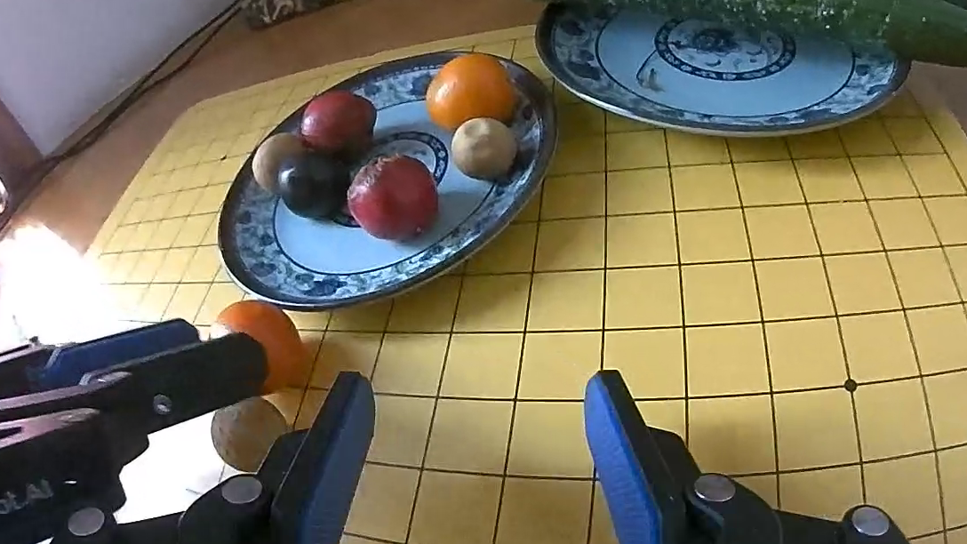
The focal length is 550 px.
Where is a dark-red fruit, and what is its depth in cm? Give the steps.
Pixel: (394, 202)
Edges: (347, 197), (438, 197)
Apparent span = 438 - 347 = 91 px
Real span: about 3.2 cm
Depth = focal length * real span / apparent span = 550 * 3.2 / 91 = 19.3 cm
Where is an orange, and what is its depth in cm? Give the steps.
Pixel: (468, 85)
Edges: (426, 99), (511, 84)
Apparent span = sqrt((511 - 426)^2 + (99 - 84)^2) = 86 px
Real span: about 3.5 cm
Depth = focal length * real span / apparent span = 550 * 3.5 / 86 = 22.4 cm
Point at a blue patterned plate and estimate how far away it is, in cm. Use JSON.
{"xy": [295, 261], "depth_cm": 20.8}
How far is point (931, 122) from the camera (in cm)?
16.9
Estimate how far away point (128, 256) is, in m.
0.260
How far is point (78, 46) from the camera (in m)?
0.440
